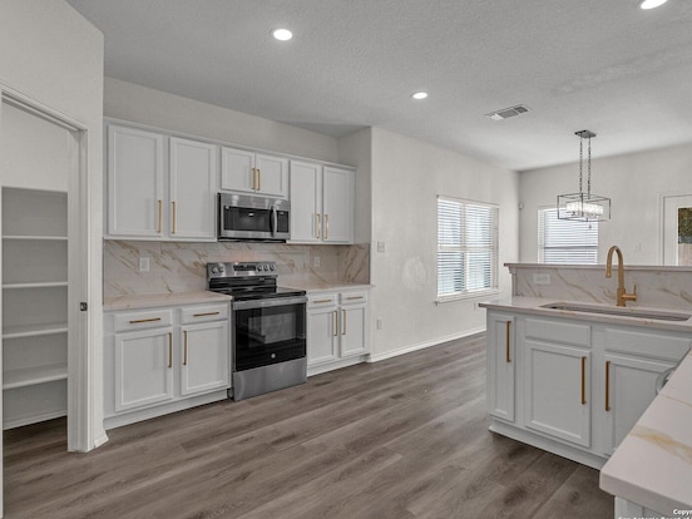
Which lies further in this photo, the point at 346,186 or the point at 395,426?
the point at 346,186

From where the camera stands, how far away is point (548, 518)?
6.41 ft

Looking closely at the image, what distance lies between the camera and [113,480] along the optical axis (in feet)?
6.99

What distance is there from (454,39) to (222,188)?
2188mm

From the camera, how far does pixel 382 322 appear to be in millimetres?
4744

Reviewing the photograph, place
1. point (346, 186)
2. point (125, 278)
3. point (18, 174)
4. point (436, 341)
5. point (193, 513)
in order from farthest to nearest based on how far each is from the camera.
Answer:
point (436, 341), point (346, 186), point (125, 278), point (18, 174), point (193, 513)

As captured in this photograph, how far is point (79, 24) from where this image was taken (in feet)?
7.65

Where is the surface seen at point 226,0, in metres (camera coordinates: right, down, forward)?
(-0.70, -1.50, 2.27)

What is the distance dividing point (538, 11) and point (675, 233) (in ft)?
15.7

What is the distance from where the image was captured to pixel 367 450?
255cm

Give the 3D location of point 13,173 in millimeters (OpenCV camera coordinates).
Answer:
(-2371, -612, 2716)

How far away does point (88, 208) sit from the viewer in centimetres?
235

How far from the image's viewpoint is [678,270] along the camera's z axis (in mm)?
2629

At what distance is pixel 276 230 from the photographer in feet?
12.7

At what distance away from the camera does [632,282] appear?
111 inches

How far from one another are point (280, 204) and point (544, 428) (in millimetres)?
2812

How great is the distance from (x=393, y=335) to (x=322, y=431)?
87.5 inches

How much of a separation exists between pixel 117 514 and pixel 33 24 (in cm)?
251

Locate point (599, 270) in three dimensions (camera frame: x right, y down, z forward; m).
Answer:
(1.80, 0.07, 2.96)

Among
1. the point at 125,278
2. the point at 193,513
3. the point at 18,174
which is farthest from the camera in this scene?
the point at 125,278

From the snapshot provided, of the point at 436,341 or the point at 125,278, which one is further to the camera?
the point at 436,341

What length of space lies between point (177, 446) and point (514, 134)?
191 inches

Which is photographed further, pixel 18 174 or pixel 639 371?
pixel 18 174
